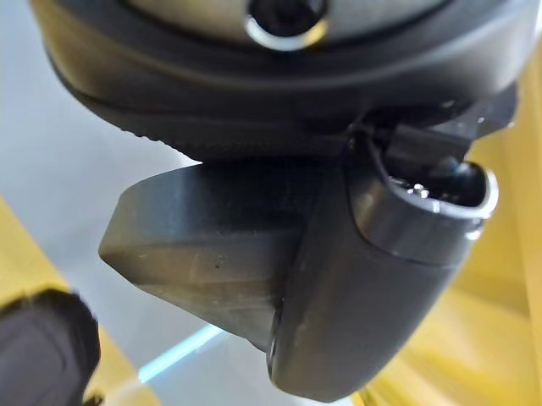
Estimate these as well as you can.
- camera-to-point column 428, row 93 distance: 0.05 m
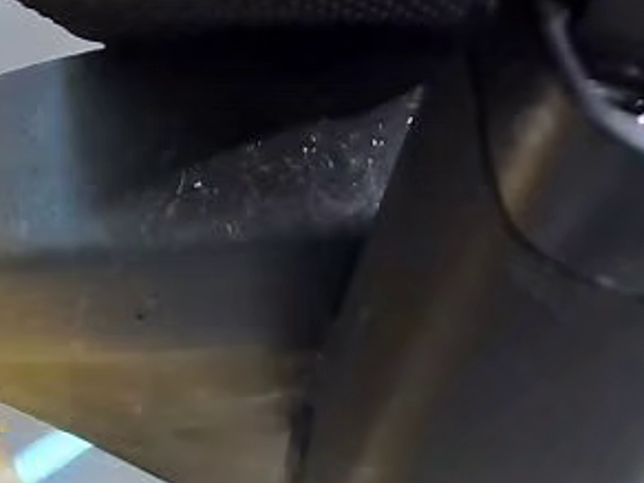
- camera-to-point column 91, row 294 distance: 0.09 m
